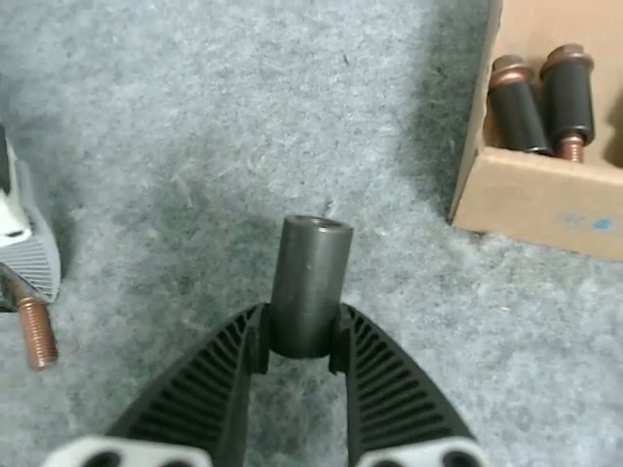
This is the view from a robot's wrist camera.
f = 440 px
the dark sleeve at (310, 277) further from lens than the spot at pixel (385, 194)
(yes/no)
no
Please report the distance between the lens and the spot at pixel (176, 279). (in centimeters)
about 18.2 cm
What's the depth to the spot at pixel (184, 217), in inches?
about 7.6 in
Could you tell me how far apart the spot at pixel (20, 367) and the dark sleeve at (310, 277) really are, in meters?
about 0.137 m
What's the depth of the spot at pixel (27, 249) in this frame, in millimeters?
about 158 mm
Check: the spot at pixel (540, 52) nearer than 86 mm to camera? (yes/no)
no
